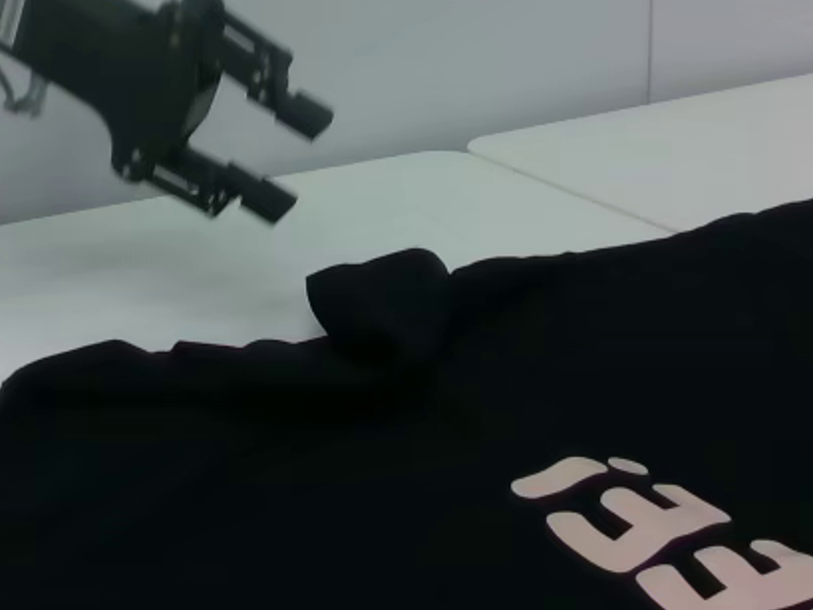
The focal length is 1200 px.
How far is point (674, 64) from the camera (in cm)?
95.5
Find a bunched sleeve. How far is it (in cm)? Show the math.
Position in the image: (386, 293)
Edges: (322, 326), (446, 299)
Size in the image = sqrt((446 - 322)^2 + (326 - 299)^2) = 127 px
Real size ≈ 6.2 cm
Depth = focal length * real size / size in the image = 1200 * 6.2 / 127 = 58.6 cm
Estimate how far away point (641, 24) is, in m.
0.935
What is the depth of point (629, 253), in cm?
62.7
